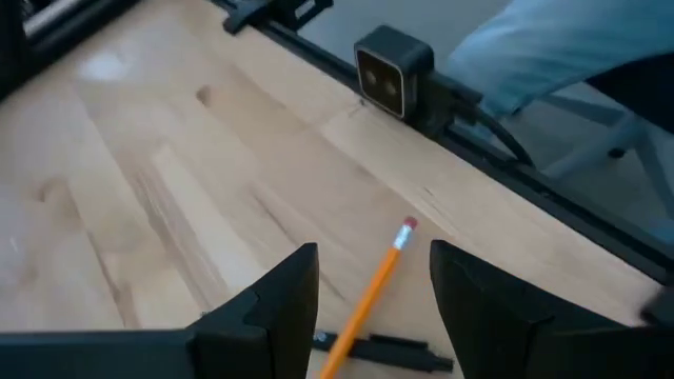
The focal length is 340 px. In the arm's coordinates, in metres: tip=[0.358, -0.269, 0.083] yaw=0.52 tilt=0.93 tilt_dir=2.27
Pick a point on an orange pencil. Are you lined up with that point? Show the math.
Orange pencil: at (368, 295)
Spot straight below the gripper: (398, 312)
Gap right in the picture ≈ -0.015 m
Gap up in the picture ≈ 0.008 m
Picture right, in the arm's axes = (cos(yaw), sin(yaw)) = (cos(0.52), sin(0.52)) = (0.868, 0.497)
Picture up, in the arm's axes = (-sin(yaw), cos(yaw)) = (-0.497, 0.868)
Move = gap right × picture right + gap up × picture up = -0.015 × (0.868, 0.497) + 0.008 × (-0.497, 0.868) = (-0.017, -0.001) m
Target = tip + move = (0.358, -0.269) + (-0.017, -0.001) = (0.341, -0.270) m
Distance to move = √((-0.017)² + (-0.001)²) = 0.017 m
Lined up (within 0.02 m)? 0.017 < 0.02, so yes
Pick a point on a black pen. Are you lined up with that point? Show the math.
Black pen: at (384, 344)
Spot straight below the gripper: (398, 312)
Gap right in the picture ≈ -0.008 m
Gap up in the picture ≈ -0.016 m
Picture right, in the arm's axes = (cos(yaw), sin(yaw)) = (cos(0.52), sin(0.52)) = (0.868, 0.497)
Picture up, in the arm's axes = (-sin(yaw), cos(yaw)) = (-0.497, 0.868)
Move = gap right × picture right + gap up × picture up = -0.008 × (0.868, 0.497) + (-0.016) × (-0.497, 0.868) = (0.001, -0.018) m
Target = tip + move = (0.358, -0.269) + (0.001, -0.018) = (0.359, -0.287) m
Distance to move = √(0.001² + (-0.018)²) = 0.018 m
Lined up (within 0.02 m)? 0.018 < 0.02, so yes
